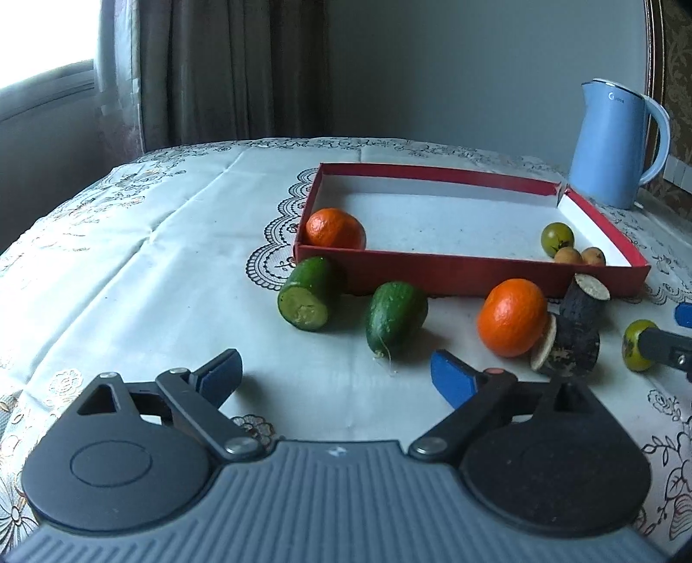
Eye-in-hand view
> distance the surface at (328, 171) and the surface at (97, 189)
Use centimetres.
Roughly 40.6cm.
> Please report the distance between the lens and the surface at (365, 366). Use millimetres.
That's 162mm.
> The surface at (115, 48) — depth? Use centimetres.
47.9cm.
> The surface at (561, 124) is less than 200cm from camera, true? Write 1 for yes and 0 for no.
1
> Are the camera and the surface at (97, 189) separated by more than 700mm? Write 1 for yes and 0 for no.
0
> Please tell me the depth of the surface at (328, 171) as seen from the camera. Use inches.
I'd say 13.5in.
